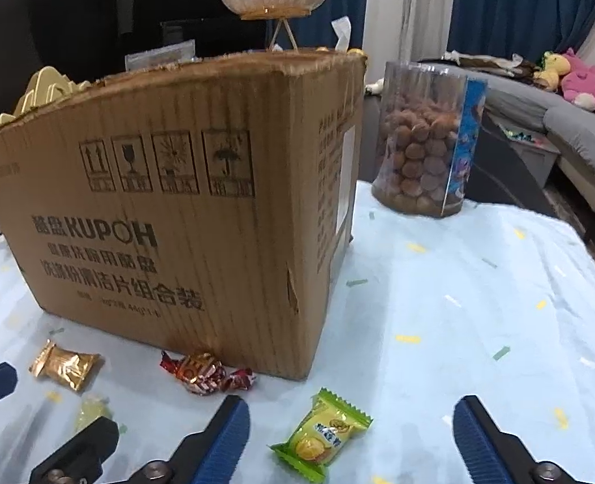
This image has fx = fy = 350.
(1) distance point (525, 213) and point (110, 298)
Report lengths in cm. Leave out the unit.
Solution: 38.9
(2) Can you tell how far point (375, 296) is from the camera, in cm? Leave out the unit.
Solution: 22.8
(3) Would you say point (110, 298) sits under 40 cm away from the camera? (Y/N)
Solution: Y
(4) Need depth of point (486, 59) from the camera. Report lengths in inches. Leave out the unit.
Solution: 64.5
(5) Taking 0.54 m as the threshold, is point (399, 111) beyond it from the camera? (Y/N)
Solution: N
